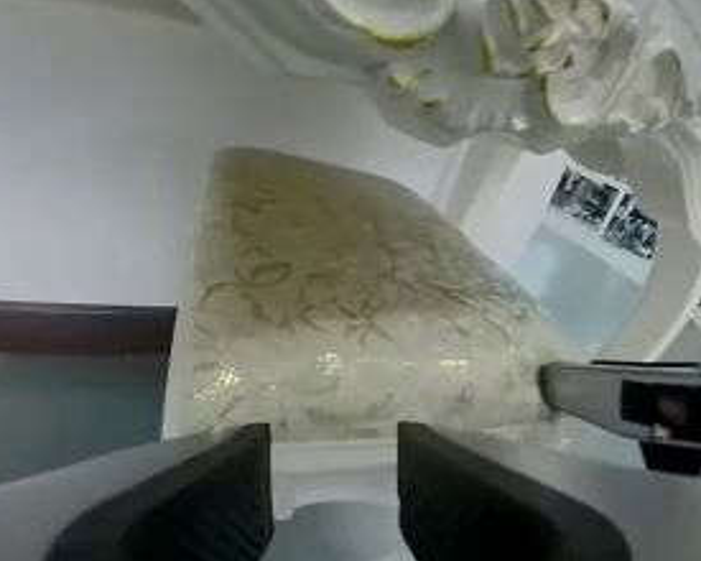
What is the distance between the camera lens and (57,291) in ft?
1.658

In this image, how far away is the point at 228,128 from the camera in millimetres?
496

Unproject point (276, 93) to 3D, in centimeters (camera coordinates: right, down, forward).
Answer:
(-10.3, -26.3, 49.5)

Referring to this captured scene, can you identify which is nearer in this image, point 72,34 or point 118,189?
point 72,34

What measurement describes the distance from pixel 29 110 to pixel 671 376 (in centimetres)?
64.8

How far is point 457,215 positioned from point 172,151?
0.499m

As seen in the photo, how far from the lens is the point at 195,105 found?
45.9 cm

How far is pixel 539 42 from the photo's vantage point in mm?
113

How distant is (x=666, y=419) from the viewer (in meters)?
0.154

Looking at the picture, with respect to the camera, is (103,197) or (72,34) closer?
(72,34)

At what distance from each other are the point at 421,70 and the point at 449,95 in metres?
0.014

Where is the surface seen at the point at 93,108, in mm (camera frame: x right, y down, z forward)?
(-329, -215, 402)

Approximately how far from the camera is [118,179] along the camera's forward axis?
0.465m

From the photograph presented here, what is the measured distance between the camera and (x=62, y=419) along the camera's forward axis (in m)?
0.505

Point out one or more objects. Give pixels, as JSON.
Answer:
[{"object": "stool", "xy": [337, 291]}]

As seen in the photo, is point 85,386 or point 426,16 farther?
point 85,386

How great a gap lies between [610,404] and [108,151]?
0.575 m

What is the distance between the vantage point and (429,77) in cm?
11.7
